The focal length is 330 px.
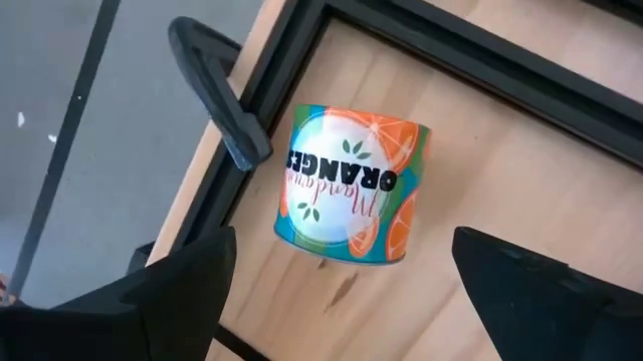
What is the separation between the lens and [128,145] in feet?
4.245

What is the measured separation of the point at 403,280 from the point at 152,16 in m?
1.392

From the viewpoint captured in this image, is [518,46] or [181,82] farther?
[181,82]

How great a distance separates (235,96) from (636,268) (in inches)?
8.94

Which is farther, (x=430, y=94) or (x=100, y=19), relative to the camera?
(x=100, y=19)

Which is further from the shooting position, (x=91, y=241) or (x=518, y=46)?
(x=91, y=241)

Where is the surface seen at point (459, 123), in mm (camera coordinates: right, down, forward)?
(77, -32, 180)

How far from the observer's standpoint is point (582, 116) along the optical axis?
0.152 m

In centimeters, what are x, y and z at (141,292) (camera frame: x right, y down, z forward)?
(-3.5, 2.2, 6.3)

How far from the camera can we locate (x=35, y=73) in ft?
4.510

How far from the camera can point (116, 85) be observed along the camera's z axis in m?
1.277

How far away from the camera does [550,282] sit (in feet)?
0.222

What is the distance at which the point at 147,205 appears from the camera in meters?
1.302

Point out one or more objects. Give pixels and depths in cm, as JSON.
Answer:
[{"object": "orange-labelled can", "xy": [351, 188], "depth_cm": 12.9}]

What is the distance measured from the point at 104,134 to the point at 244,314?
1.393m

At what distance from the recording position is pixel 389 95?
0.187 metres

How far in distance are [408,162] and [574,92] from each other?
0.091 meters

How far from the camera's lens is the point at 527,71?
15.5cm
